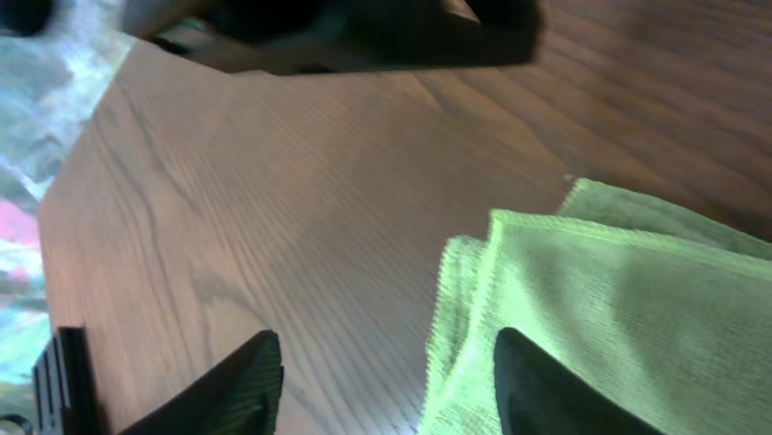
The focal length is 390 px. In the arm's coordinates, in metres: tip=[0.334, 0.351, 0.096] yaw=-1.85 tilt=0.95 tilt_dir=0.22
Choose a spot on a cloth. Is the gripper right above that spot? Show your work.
Cloth: pixel (629, 283)
Spot straight below the gripper: (484, 363)
Offset right in the picture ≈ 0.054 m
Offset up in the picture ≈ 0.024 m
Picture right, in the arm's axes = (cos(yaw), sin(yaw)) = (cos(-1.85), sin(-1.85)) = (-0.276, -0.961)
Picture up, in the arm's axes = (-sin(yaw), cos(yaw)) = (0.961, -0.276)
Move = offset right × picture right + offset up × picture up = 0.054 × (-0.276, -0.961) + 0.024 × (0.961, -0.276) = (0.008, -0.059) m
Target = tip + move = (0.334, 0.351) + (0.008, -0.059) = (0.342, 0.292) m
Distance to move = √(0.008² + (-0.059)²) = 0.060 m
Lined up (within 0.02 m)? 0.060 ≥ 0.02, so no
